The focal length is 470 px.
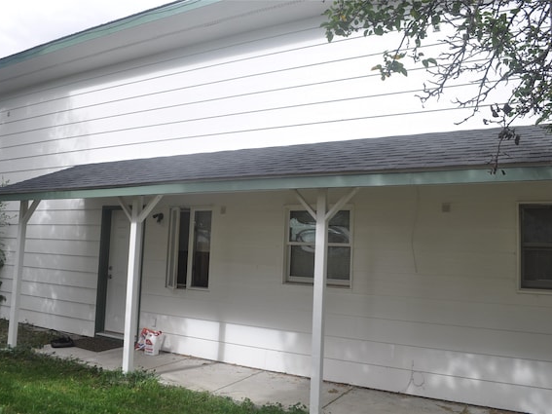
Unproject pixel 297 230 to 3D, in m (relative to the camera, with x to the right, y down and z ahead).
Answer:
(0.30, 0.33, 6.57)

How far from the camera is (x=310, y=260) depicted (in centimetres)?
645

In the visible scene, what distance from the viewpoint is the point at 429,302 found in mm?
5501

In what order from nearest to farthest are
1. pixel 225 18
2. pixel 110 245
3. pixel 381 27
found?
pixel 381 27, pixel 225 18, pixel 110 245

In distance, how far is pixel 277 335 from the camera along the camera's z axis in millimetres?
6385

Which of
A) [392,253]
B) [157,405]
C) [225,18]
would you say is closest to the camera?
[157,405]

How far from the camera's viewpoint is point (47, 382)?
5408mm

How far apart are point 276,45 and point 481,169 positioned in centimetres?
420

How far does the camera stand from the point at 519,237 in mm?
5165

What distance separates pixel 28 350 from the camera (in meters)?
6.89

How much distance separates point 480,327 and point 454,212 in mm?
1303

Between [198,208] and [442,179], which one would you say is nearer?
[442,179]

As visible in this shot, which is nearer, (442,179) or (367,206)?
(442,179)

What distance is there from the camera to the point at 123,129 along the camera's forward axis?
840 centimetres

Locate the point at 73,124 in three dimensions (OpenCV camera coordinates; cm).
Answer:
(-394, -161, 906)

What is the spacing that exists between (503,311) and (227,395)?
3190 millimetres

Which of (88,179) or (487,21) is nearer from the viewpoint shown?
(487,21)

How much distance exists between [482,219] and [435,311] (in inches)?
46.0

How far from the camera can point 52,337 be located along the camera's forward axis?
26.2ft

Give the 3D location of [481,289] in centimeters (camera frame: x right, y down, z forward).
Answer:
(228, 92, 526)

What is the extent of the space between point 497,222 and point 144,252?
539cm

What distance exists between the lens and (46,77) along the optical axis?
9470mm

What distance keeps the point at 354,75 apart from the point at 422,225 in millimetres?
2207
